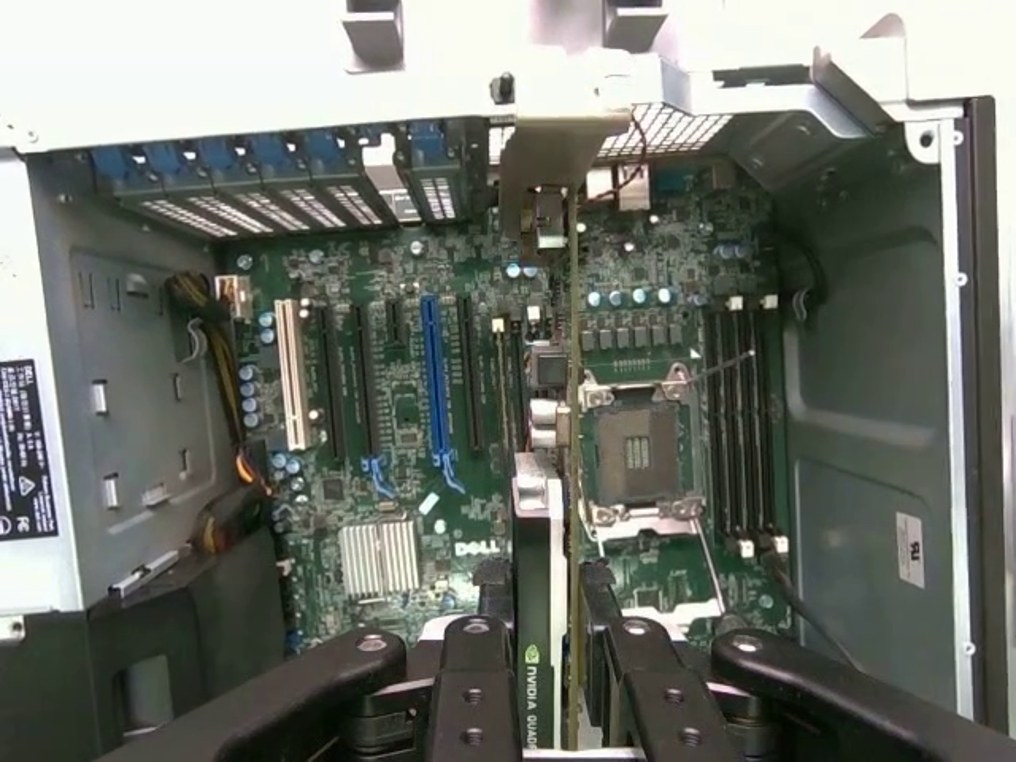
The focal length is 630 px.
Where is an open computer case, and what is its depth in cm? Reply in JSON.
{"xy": [865, 397], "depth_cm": 29.6}
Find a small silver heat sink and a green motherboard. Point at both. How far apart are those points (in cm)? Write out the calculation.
Small silver heat sink: pixel (378, 558), depth ≈ 36.7 cm
Green motherboard: pixel (399, 397), depth ≈ 36.6 cm
Gap in the image plane ≈ 9.5 cm
Depth gap = 36.7 - 36.6 = 0.1 cm
Distance = √(gap in the image plane² + depth gap²) = √(9.5² + 0.1²) = 9.5 cm
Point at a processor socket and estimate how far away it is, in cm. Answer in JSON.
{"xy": [634, 453], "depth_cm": 37.0}
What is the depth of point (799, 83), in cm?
23.4
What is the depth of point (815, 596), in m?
0.358
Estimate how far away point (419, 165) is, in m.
0.254
